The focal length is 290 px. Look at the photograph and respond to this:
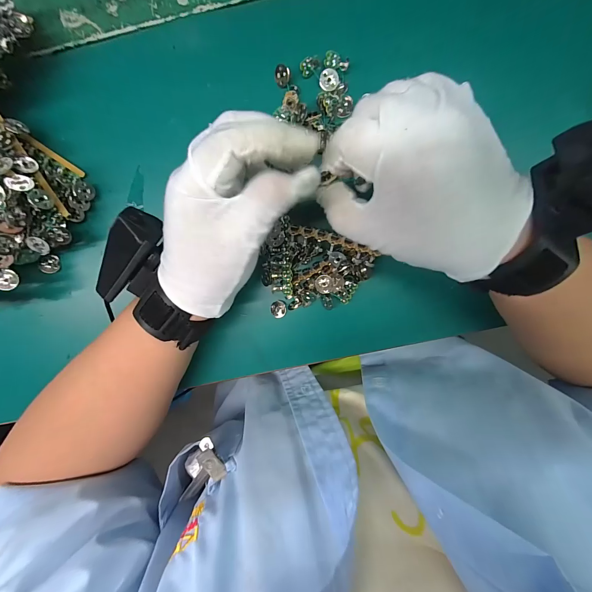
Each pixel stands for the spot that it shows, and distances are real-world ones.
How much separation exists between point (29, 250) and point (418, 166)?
11.65 inches

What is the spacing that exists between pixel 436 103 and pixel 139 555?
316 mm

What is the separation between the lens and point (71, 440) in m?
0.21

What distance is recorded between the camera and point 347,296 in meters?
0.26

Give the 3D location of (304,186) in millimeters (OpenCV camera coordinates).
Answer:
(4, -55, 148)

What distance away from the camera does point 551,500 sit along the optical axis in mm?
146

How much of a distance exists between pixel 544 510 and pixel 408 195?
16.8 centimetres

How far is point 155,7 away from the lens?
0.770 ft

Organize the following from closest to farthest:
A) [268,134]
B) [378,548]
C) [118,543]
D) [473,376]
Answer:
[268,134]
[378,548]
[118,543]
[473,376]

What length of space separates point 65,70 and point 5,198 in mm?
127

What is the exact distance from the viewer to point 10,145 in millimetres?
225

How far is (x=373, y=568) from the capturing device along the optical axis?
157 mm

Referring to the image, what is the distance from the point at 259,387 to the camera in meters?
0.28

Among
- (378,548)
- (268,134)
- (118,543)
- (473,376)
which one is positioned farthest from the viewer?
(473,376)

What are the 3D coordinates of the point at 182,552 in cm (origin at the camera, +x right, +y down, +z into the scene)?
(-6.8, 15.4, 17.6)

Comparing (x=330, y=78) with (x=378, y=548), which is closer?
(x=378, y=548)

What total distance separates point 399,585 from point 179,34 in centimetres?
39.9

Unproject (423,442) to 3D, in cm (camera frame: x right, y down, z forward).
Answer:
(8.2, 9.4, 18.8)

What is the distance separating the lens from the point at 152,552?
19.8cm

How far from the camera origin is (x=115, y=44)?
240mm

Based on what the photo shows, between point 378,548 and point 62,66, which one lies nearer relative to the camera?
point 378,548

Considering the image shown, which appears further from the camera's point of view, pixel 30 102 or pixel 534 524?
pixel 30 102
